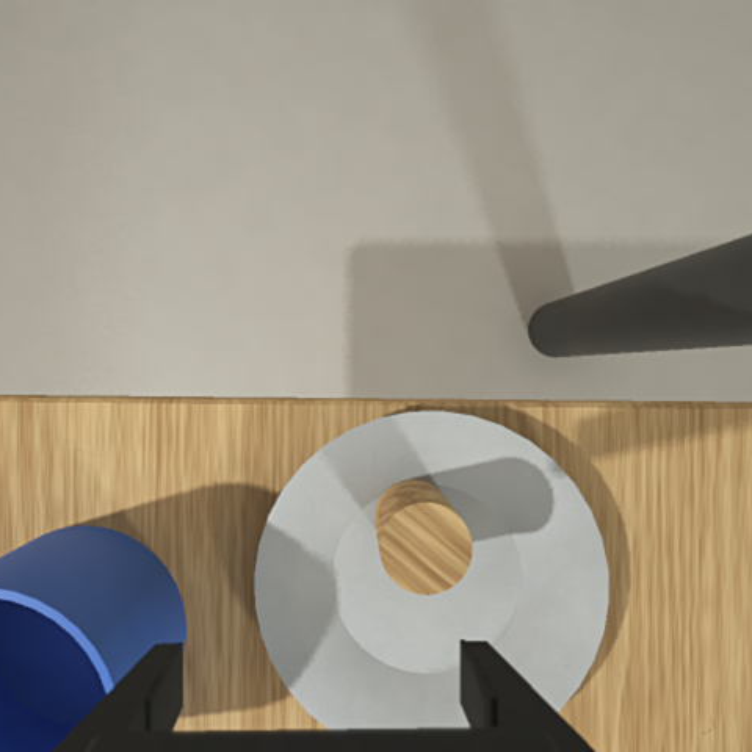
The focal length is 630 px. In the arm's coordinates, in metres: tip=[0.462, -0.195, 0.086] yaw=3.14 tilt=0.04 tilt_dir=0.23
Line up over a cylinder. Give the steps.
Cylinder: at (422, 538)
Spot straight below the gripper: (334, 528)
Offset right in the picture ≈ 0.031 m
Offset up in the picture ≈ 0.009 m
Picture right, in the arm's axes = (cos(yaw), sin(yaw)) = (cos(3.14), sin(3.14)) = (-1.000, 0.002)
Picture up, in the arm's axes = (-sin(yaw), cos(yaw)) = (-0.002, -1.000)
Move = offset right × picture right + offset up × picture up = 0.031 × (-1.000, 0.002) + 0.009 × (-0.002, -1.000) = (-0.031, -0.009) m
Goal = tip + move = (0.462, -0.195) + (-0.031, -0.009) = (0.431, -0.204) m
Length of the move = √((-0.031)² + (-0.009)²) = 0.032 m
Lined up before the move (within 0.02 m)? 0.032 ≥ 0.02, so no
